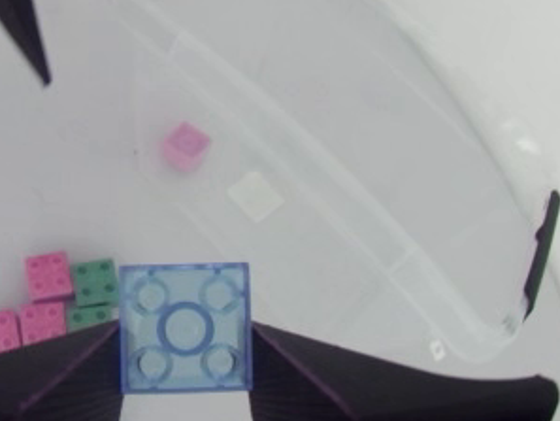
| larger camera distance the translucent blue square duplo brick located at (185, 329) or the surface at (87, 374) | The translucent blue square duplo brick located at (185, 329) |
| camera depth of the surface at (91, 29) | 16 in |
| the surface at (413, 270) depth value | 7 in |
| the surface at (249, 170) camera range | 10 in |
